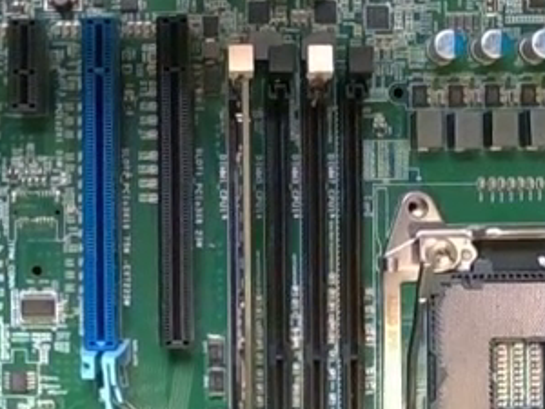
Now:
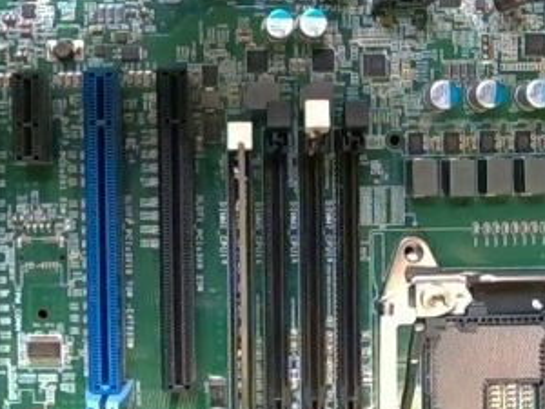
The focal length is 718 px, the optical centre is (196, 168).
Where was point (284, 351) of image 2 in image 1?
[285, 309]
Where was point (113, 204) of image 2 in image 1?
[111, 155]
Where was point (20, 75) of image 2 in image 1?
[17, 22]
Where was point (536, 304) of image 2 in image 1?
[543, 261]
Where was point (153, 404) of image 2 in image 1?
[150, 364]
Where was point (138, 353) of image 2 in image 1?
[136, 311]
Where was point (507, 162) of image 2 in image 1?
[513, 115]
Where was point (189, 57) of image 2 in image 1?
[190, 8]
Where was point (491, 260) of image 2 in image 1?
[497, 216]
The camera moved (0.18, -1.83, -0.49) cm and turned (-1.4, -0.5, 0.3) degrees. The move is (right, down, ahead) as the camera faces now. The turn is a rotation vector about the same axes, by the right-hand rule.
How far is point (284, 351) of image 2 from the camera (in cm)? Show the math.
In image 1: (285, 309)
Lens distortion: small
Corrected for the turn = (285, 309) rotated by (1.4, 0.5, -0.3) degrees = (292, 291)
Shift in y = 291 - 351 = -60 px
Pixels from centre = 291 - 168 = 123 px
Depth = (focal length × move down - pixels from centre × move ahead) / shift = (718 × (-1.83) - 123 × (-0.49)) / (-60) = (-1313.94 - (-60.27)) / (-60) = -1253.67 / (-60) = 20.9 cm
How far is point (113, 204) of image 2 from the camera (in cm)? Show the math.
In image 1: (111, 155)
Lens distortion: small
Corrected for the turn = (111, 155) rotated by (1.4, 0.5, -0.3) degrees = (117, 138)
Shift in y = 138 - 204 = -66 px
Pixels from centre = 138 - 168 = -30 px
Depth = (focal length × move down - pixels from centre × move ahead) / shift = (718 × (-1.83) - (-30) × (-0.49)) / (-66) = (-1313.94 - 14.7) / (-66) = -1328.64 / (-66) = 20.1 cm
